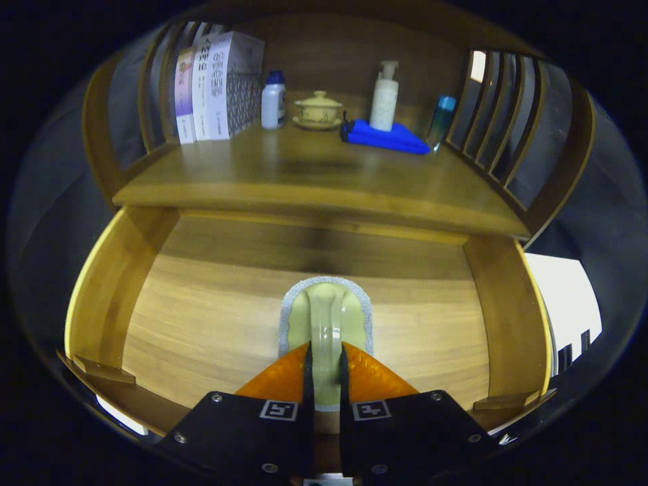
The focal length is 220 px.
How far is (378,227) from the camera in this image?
321 mm

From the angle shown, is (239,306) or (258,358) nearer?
(258,358)

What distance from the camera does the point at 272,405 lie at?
5.8cm

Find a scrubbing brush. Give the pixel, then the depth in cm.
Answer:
[327, 317], 13.5 cm

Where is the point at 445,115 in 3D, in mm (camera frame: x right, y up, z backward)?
(228, 283, -303)

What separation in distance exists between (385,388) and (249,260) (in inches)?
9.73

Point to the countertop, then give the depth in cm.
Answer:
[306, 175], 22.4 cm

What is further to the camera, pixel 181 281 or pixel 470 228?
pixel 181 281

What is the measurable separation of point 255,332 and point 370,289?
0.151 metres

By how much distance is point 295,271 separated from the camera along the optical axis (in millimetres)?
279

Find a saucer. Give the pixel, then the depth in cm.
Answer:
[318, 126], 32.9 cm

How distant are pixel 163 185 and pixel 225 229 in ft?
0.441

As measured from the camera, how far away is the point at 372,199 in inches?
7.91

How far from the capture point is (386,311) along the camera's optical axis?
248mm

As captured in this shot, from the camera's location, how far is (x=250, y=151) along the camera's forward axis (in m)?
0.265

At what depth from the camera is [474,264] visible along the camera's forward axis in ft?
0.956

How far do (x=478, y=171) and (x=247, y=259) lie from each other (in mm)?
419

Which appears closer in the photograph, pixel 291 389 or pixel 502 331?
pixel 291 389

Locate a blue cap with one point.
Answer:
(276, 77)

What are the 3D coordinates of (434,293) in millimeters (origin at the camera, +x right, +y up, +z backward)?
(151, -78, -269)

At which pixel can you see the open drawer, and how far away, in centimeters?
(198, 304), 23.2 centimeters

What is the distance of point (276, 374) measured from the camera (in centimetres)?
9.1
